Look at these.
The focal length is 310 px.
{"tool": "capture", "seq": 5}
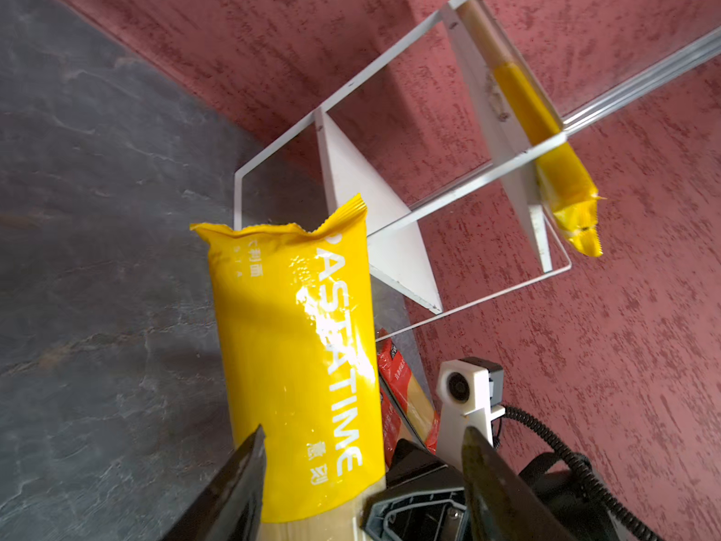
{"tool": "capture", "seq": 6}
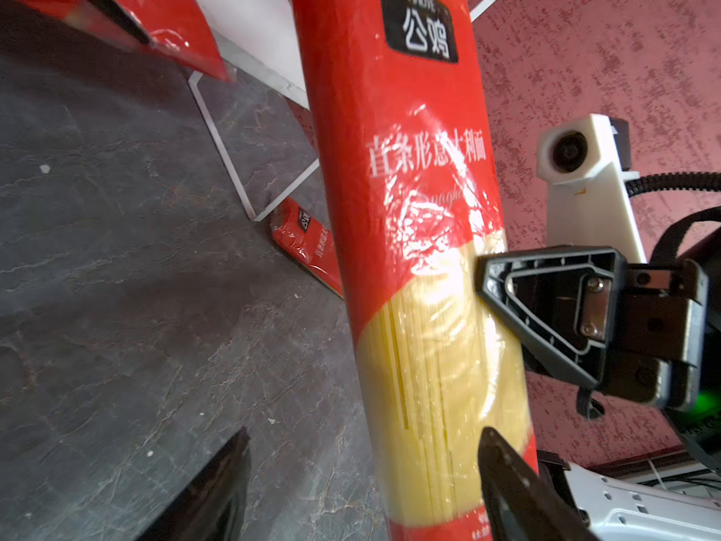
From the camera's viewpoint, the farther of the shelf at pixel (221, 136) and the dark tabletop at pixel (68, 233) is the shelf.
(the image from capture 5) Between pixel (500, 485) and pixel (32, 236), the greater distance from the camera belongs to pixel (32, 236).
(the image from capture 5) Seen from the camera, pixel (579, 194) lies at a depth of 0.21m.
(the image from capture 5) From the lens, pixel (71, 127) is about 0.29m away.
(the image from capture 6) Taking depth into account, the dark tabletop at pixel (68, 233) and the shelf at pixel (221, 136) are 0.24m apart.
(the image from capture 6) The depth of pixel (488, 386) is 0.13m.
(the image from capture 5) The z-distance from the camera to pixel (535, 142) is 0.23m.
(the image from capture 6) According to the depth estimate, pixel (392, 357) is 0.12m from the camera.
